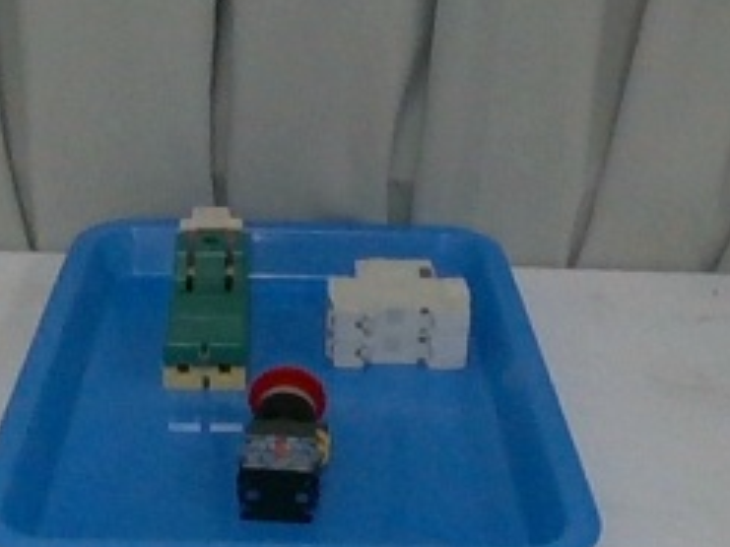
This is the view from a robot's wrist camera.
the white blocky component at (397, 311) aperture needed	7.4 cm.
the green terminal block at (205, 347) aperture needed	4.0 cm.
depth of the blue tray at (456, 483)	55.5 cm.
